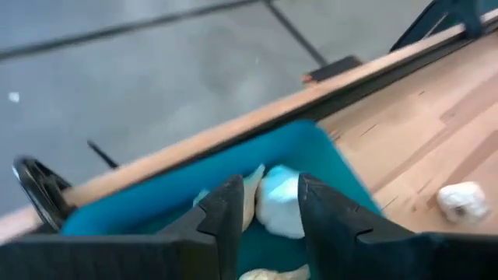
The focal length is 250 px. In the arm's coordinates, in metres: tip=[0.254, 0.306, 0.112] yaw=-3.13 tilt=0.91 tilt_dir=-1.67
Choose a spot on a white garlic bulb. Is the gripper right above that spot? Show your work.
White garlic bulb: at (281, 204)
Where the gripper would land: (242, 239)
Gap right in the picture ≈ 0.023 m
Gap up in the picture ≈ 0.018 m
Picture right, in the arm's axes = (cos(yaw), sin(yaw)) = (cos(-3.13), sin(-3.13)) = (-1.000, -0.012)
Picture up, in the arm's axes = (-sin(yaw), cos(yaw)) = (0.012, -1.000)
Move = gap right · picture right + gap up · picture up = 0.023 · (-1.000, -0.012) + 0.018 · (0.012, -1.000) = (-0.023, -0.018) m
New position = tip + move = (0.254, 0.306) + (-0.023, -0.018) = (0.231, 0.288) m
Length of the move = √((-0.023)² + (-0.018)²) = 0.029 m
Lined up (within 0.02 m)? 0.029 ≥ 0.02, so no
